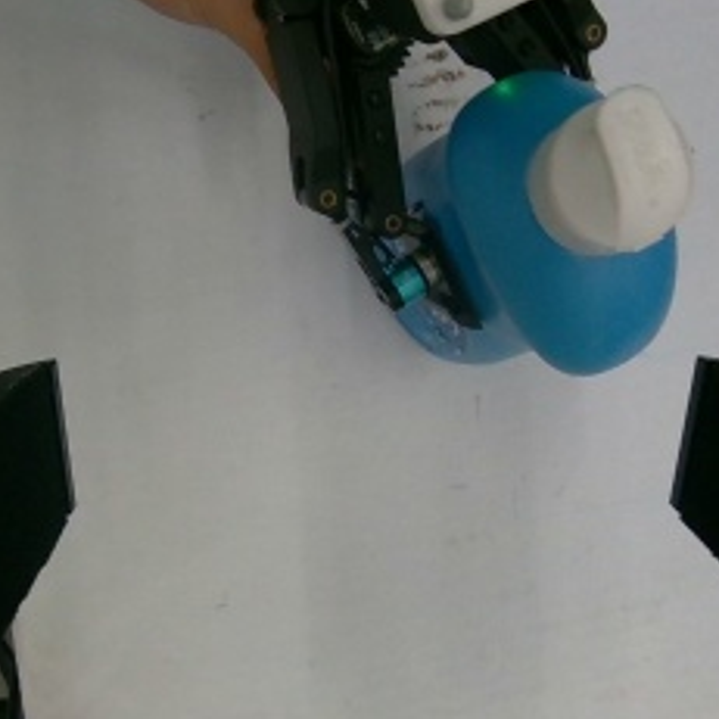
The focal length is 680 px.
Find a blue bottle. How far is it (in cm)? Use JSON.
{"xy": [549, 185], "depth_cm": 15.3}
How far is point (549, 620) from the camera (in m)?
0.337
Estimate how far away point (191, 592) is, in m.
0.325
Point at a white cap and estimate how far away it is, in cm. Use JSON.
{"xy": [611, 166], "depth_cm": 14.0}
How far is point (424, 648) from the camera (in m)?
0.332
